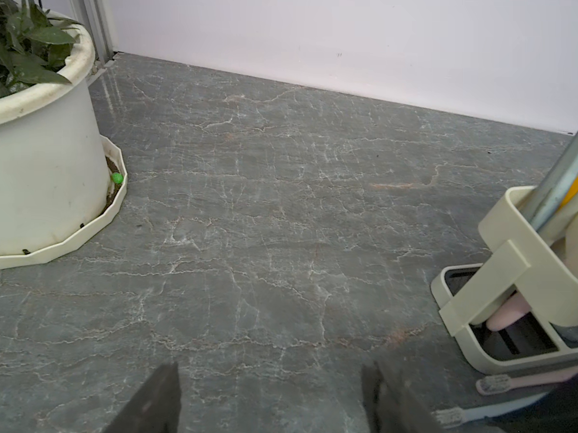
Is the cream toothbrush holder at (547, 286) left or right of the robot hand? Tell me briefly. Confirmed: right.
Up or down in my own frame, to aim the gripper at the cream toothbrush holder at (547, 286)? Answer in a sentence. It's down in the gripper's frame.
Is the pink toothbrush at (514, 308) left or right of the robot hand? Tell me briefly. Confirmed: right.
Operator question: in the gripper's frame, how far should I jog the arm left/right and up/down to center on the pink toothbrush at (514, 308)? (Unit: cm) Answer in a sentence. Move 17.6 centimetres to the right and 8.1 centimetres down.
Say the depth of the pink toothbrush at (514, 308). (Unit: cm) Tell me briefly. 23.1 centimetres.
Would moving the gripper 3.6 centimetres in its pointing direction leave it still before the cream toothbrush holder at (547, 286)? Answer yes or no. Yes.
